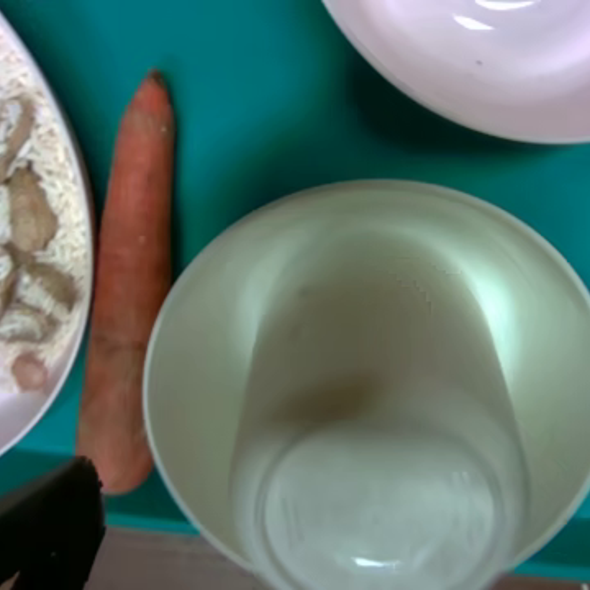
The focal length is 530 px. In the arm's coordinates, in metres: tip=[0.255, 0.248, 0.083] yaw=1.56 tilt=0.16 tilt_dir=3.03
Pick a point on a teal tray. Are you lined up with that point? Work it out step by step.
Teal tray: pixel (297, 120)
Where the gripper would land: (351, 488)
Gap right in the image ≈ -0.017 m
Gap up in the image ≈ 0.067 m
Image right, in the arm's axes = (cos(yaw), sin(yaw)) = (cos(1.56), sin(1.56)) = (0.011, 1.000)
Image up, in the arm's axes = (-sin(yaw), cos(yaw)) = (-1.000, 0.011)
Move = gap right * image right + gap up * image up = -0.017 * (0.011, 1.000) + 0.067 * (-1.000, 0.011) = (-0.067, -0.016) m
Target = tip + move = (0.255, 0.248) + (-0.067, -0.016) = (0.188, 0.232) m
Length of the move = sqrt((-0.067)^2 + (-0.016)^2) = 0.069 m
Lined up (within 0.02 m)? 0.069 >= 0.02, so no
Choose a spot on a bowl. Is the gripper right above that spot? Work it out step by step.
Bowl: pixel (541, 71)
Where the gripper would land: (351, 488)
Gap right in the image ≈ 0.055 m
Gap up in the image ≈ 0.081 m
Image right, in the arm's axes = (cos(yaw), sin(yaw)) = (cos(1.56), sin(1.56)) = (0.011, 1.000)
Image up, in the arm's axes = (-sin(yaw), cos(yaw)) = (-1.000, 0.011)
Move = gap right * image right + gap up * image up = 0.055 * (0.011, 1.000) + 0.081 * (-1.000, 0.011) = (-0.080, 0.056) m
Target = tip + move = (0.255, 0.248) + (-0.080, 0.056) = (0.175, 0.304) m
Length of the move = sqrt((-0.080)^2 + 0.056^2) = 0.098 m
Lined up (within 0.02 m)? 0.098 >= 0.02, so no
